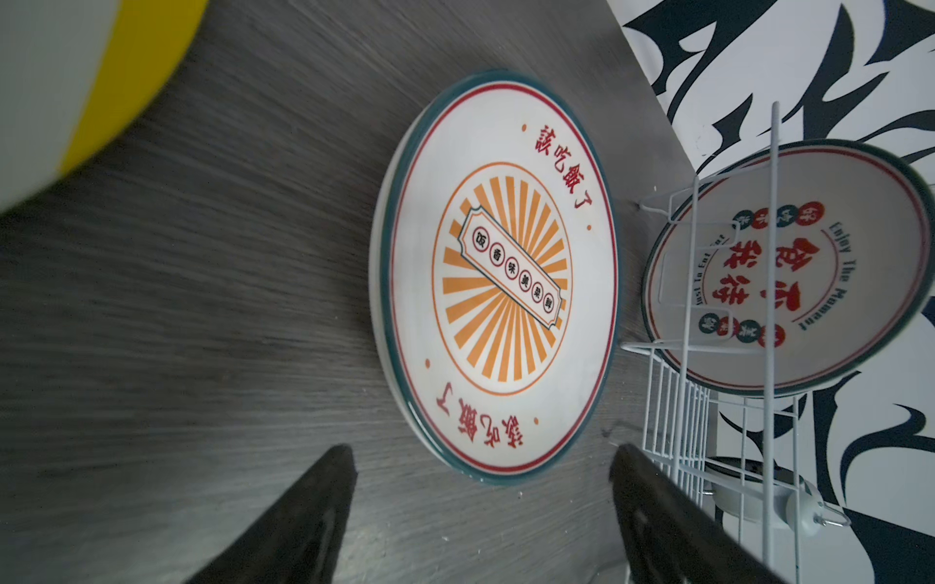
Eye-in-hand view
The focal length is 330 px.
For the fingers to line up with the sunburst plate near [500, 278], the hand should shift 1.4 centimetres right.
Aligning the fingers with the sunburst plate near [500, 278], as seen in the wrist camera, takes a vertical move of 0.7 centimetres up.
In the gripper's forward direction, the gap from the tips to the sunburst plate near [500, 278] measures 10.1 centimetres.
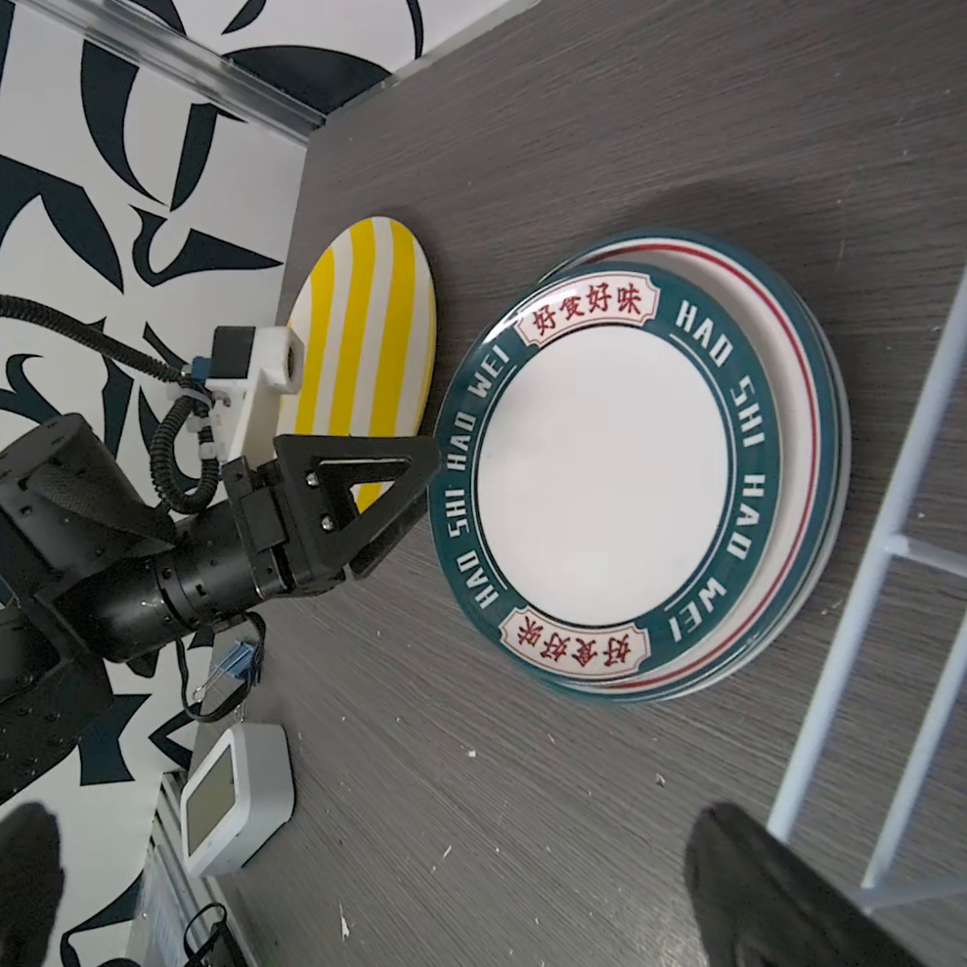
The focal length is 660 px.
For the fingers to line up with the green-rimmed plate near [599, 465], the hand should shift 9.4 centimetres right.
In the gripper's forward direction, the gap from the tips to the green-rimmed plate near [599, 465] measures 21.6 centimetres.
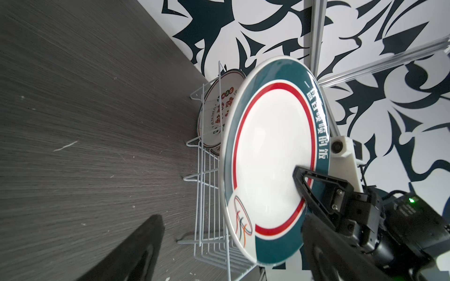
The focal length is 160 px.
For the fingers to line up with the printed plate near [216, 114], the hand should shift 3.6 centimetres left.
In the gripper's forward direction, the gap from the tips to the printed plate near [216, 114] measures 34.5 centimetres.
